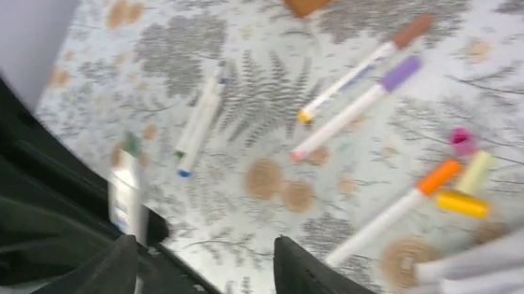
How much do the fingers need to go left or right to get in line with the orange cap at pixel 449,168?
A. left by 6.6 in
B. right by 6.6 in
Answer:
B
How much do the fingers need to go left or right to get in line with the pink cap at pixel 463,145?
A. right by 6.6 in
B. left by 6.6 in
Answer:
A
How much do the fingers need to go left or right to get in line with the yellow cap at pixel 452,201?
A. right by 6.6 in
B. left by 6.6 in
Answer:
A
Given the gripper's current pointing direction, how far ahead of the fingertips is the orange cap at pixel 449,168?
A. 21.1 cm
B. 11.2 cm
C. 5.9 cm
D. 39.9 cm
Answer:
B
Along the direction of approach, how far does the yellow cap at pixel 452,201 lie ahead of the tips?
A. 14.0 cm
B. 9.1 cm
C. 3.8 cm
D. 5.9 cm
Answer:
B
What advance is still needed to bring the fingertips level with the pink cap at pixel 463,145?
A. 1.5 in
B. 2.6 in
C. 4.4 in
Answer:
C
